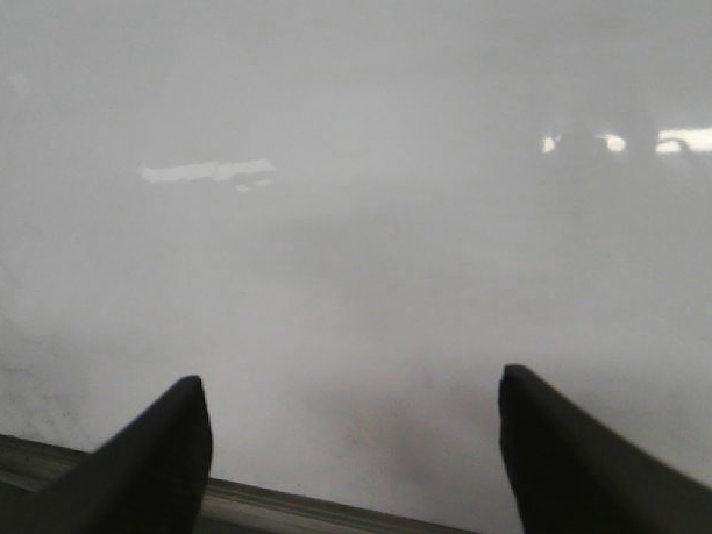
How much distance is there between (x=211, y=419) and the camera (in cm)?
24.3

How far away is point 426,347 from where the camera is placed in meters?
0.196

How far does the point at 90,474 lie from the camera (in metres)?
0.079

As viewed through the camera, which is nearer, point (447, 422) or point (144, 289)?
point (447, 422)

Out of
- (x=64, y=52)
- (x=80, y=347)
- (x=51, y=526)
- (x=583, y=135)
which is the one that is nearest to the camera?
(x=51, y=526)

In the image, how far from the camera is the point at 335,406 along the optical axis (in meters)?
0.219

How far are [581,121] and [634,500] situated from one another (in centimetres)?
12.2

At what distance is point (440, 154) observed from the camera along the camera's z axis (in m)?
0.182

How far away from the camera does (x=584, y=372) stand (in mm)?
177

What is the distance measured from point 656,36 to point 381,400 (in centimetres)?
14.4

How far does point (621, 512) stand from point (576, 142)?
0.401 ft

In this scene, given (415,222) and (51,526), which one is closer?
(51,526)

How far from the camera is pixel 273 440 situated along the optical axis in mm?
236

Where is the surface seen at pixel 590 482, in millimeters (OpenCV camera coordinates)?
(31, 29, 77)

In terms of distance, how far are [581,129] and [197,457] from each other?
135 mm

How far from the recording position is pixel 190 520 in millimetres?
100

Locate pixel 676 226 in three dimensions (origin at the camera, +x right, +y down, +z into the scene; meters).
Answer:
(0.089, -0.011, 0.159)

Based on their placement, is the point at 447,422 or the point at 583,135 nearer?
the point at 583,135

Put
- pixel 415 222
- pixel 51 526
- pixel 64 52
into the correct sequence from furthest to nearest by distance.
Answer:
1. pixel 64 52
2. pixel 415 222
3. pixel 51 526

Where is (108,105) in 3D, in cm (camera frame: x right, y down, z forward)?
(-9.6, -6.3, 22.2)

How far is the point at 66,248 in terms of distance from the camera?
251 millimetres

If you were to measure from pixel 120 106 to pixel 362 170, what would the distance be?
3.98 inches

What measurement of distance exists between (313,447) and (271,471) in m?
0.024
